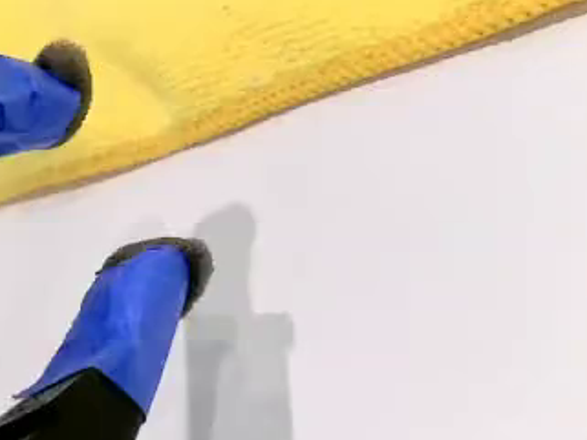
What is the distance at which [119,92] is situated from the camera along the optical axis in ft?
0.72

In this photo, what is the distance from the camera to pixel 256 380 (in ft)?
0.55

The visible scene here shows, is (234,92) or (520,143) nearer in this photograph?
(520,143)

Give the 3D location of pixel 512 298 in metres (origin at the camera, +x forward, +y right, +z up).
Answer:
(0.136, 0.035, -0.012)

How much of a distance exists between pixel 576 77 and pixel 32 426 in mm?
99

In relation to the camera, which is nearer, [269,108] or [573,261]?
[573,261]

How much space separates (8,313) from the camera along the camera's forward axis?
23.5 centimetres

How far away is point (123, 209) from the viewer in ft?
0.69

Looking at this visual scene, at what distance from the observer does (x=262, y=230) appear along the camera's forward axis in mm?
175

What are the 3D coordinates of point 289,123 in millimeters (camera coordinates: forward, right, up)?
(178, -1, 21)

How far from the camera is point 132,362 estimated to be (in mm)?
111

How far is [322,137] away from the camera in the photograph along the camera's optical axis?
170 millimetres

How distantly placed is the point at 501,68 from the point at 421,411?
61 mm

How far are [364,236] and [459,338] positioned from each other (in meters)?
0.03

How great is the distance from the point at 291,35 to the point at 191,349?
72mm

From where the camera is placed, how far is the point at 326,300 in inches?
6.28

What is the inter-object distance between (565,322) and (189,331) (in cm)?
8.4

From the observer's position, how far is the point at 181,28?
0.20 metres

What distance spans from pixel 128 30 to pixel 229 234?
75 mm

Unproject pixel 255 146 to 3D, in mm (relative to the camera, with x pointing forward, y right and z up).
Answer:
(184, -9, 16)
